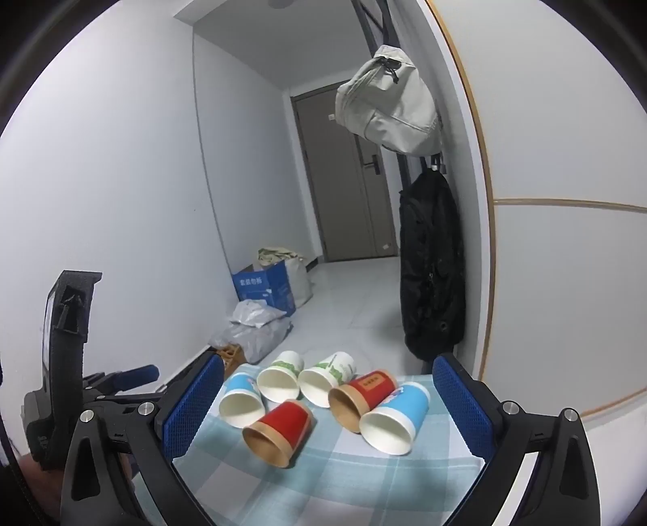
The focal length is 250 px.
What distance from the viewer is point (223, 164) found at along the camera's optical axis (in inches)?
57.62

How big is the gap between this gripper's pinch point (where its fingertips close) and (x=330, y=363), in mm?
254

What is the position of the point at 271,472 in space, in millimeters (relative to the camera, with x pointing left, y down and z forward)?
(75, 243, 243)

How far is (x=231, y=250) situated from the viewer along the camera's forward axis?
5.091ft

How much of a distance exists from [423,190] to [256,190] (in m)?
1.632

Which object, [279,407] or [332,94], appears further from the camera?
[332,94]

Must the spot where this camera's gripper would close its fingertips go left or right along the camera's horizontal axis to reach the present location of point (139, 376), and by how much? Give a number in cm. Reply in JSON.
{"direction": "left", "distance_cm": 19.4}

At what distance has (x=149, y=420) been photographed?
55 mm

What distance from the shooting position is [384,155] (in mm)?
2200

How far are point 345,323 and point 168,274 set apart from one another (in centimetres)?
103.3

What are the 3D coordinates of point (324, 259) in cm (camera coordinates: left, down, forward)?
(7.2, -25.1, 282.7)

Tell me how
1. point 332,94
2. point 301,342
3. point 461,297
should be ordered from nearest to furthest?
point 461,297, point 301,342, point 332,94

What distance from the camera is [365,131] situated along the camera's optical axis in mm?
436

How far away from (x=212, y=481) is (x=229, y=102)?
7.052 feet

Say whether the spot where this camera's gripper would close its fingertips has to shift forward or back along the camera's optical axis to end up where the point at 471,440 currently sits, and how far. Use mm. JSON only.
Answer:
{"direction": "back", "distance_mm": 64}

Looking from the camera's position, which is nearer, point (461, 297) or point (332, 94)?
point (461, 297)

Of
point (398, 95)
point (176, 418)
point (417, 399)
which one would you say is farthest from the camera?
point (398, 95)

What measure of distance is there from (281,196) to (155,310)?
1.559 meters

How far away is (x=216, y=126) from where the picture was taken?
1365mm

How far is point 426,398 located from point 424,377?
8.5cm

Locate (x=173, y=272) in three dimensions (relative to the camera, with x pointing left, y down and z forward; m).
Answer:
(0.817, -0.044, 1.114)

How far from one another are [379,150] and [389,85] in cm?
209.3

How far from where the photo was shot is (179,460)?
0.251m

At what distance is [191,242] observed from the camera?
48.61 inches

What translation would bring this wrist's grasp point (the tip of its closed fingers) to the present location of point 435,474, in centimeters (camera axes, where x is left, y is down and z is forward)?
(-11.5, 17.8, 6.9)

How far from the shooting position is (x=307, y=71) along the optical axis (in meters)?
1.939

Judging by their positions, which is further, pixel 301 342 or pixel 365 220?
pixel 365 220
